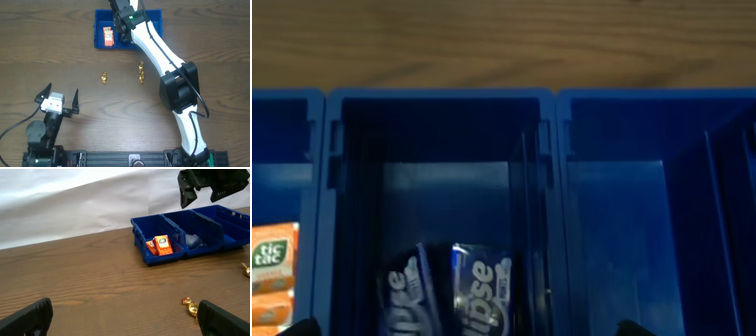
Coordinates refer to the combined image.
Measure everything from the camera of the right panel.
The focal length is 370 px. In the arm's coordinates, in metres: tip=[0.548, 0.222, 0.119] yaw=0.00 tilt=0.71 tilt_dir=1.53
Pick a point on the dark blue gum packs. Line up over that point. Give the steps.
Dark blue gum packs: at (481, 299)
Going straight down, the gripper lands at: (468, 304)
Error right in the image ≈ 0.007 m
Error up in the image ≈ 0.003 m
Image right, in the arm's axes = (cos(yaw), sin(yaw)) = (cos(0.00), sin(0.00)) = (1.000, 0.000)
Image up, in the arm's axes = (-sin(yaw), cos(yaw)) = (0.000, 1.000)
Move = error right × image right + error up × image up = 0.007 × (1.000, 0.000) + 0.003 × (0.000, 1.000) = (0.007, 0.003) m
New position = tip + move = (0.548, 0.222) + (0.007, 0.003) = (0.555, 0.225) m
Distance to move = √(0.007² + 0.003²) = 0.008 m
Lined up to begin with (within 0.02 m)? 0.008 < 0.02, so yes
